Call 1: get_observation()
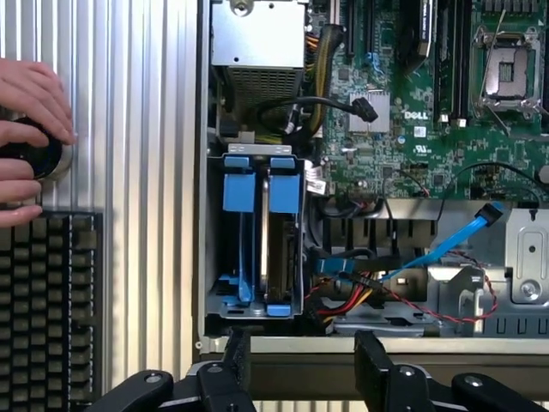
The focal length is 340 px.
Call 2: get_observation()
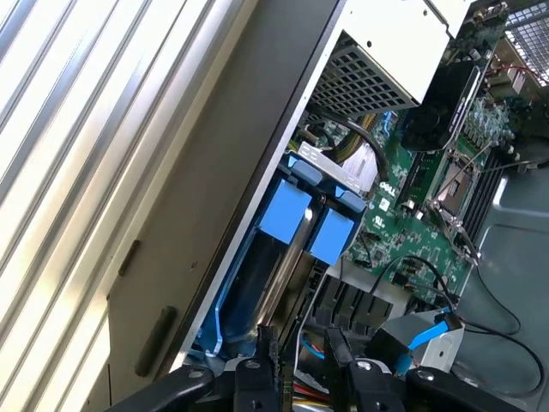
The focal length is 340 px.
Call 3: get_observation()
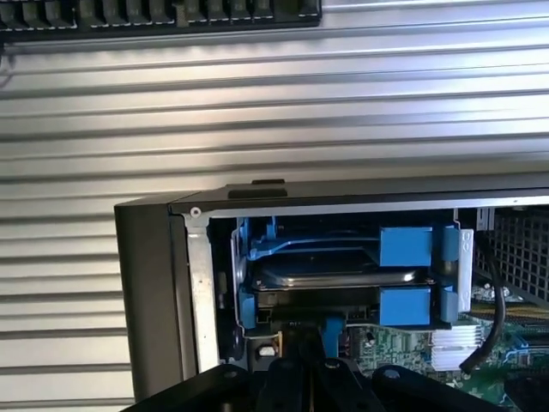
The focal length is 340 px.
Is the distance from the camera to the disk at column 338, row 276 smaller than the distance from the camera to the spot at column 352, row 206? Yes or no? No.
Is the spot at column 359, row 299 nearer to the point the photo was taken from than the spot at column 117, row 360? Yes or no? Yes.
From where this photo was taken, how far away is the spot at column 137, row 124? About 32.8 centimetres.
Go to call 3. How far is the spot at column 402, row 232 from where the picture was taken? About 17.1 centimetres.
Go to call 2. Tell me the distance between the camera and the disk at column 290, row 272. About 17.6 centimetres.
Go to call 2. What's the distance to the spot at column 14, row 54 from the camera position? About 23.4 centimetres.
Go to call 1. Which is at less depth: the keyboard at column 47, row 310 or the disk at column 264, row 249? The disk.
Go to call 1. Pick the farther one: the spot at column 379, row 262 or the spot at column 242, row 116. The spot at column 242, row 116.
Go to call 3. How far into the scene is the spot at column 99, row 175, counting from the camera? About 33.5 centimetres.
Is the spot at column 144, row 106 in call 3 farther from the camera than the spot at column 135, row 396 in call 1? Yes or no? Yes.
